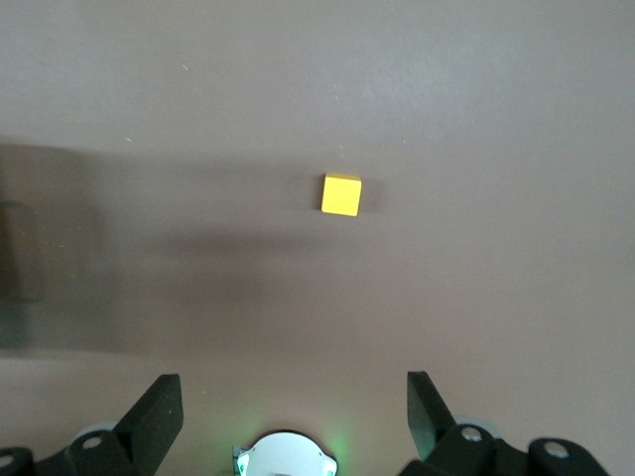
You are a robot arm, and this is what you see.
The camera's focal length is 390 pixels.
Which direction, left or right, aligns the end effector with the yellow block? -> right
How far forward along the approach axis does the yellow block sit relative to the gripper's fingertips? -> 38.1 cm
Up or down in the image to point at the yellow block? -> up
